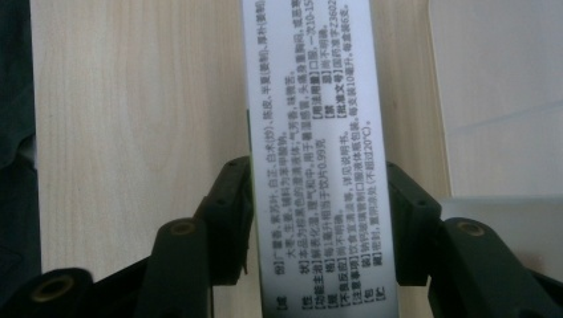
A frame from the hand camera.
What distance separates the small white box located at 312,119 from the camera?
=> From where the picture was taken, the small white box located at 312,119 is about 2 in away.
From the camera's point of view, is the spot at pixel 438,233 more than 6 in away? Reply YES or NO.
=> NO
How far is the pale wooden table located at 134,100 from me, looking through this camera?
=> From where the picture was taken, the pale wooden table located at 134,100 is about 6 in away.
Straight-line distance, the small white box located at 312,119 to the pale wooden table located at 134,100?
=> Going straight from the small white box located at 312,119 to the pale wooden table located at 134,100 covers 5 in.
